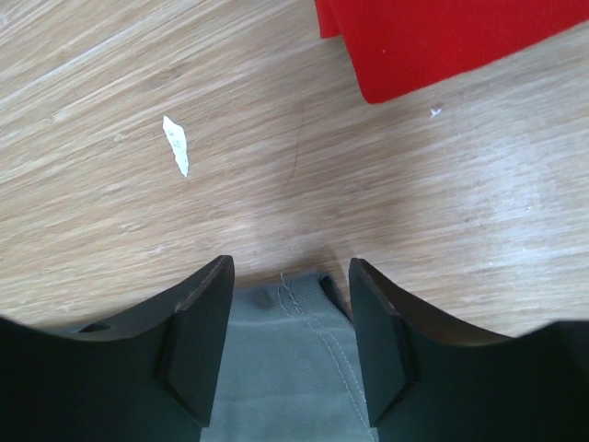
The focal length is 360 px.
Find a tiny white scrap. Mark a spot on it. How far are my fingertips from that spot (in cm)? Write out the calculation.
Where the fingertips would meet: pixel (289, 264), depth ≈ 14.9 cm
Tiny white scrap: pixel (175, 133), depth ≈ 17.2 cm
Forward = object depth - fingertip depth = 17.2 - 14.9 = 2.3 cm
Right of the fingertips ≈ -5.5 cm
Down from the fingertips ≈ -6.0 cm
Total distance = √(forward² + right² + down²) = √(2.3² + (-5.5)² + (-6.0)²) = 8.5 cm
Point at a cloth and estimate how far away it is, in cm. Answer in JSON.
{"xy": [289, 386], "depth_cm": 20.6}
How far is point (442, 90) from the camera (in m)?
0.134
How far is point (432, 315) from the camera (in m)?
0.086
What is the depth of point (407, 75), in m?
0.118
